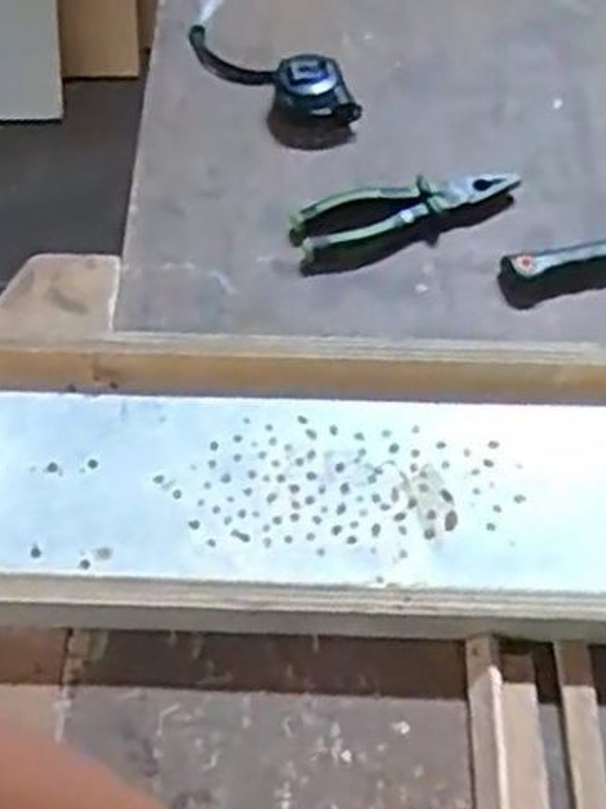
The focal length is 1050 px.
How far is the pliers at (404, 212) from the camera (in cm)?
80.7
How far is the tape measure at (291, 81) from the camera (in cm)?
88.6
